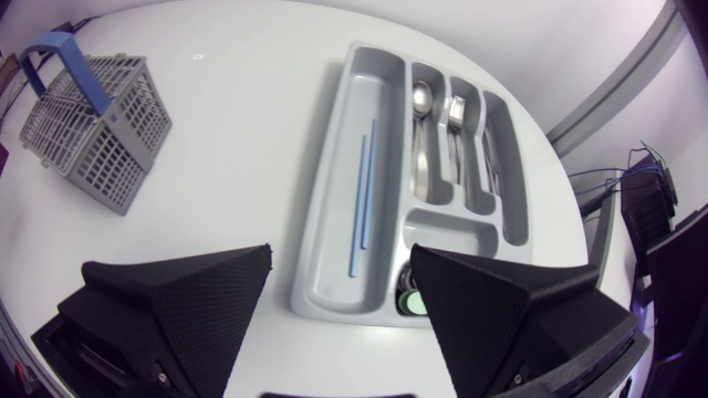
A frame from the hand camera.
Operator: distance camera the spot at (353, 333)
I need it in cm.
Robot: Roughly 22.2 cm from the viewpoint.
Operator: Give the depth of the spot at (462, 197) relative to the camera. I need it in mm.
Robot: Maybe 314 mm.
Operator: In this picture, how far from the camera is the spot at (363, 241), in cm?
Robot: About 26.0 cm.
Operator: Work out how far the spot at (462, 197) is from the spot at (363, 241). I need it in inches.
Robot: roughly 6.2 in
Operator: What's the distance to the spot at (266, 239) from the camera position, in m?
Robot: Somewhere near 0.247 m.
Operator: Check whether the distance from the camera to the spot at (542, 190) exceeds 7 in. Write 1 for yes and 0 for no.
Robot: 1
